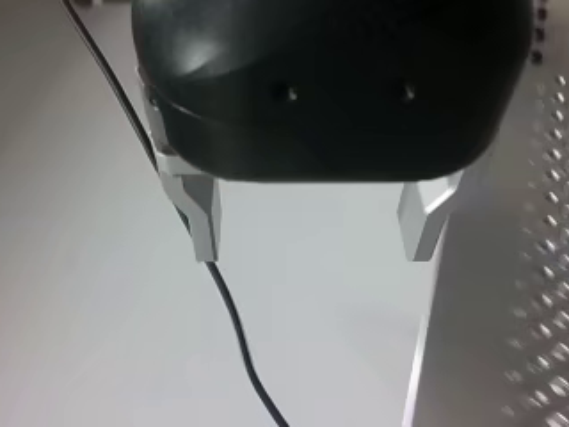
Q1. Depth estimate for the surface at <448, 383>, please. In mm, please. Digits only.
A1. 304

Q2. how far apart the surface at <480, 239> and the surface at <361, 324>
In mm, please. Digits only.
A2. 98

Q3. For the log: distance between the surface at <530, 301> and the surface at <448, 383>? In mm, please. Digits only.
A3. 72

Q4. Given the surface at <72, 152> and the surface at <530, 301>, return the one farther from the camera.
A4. surface at <72, 152>

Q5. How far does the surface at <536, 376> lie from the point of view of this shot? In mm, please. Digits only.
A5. 298

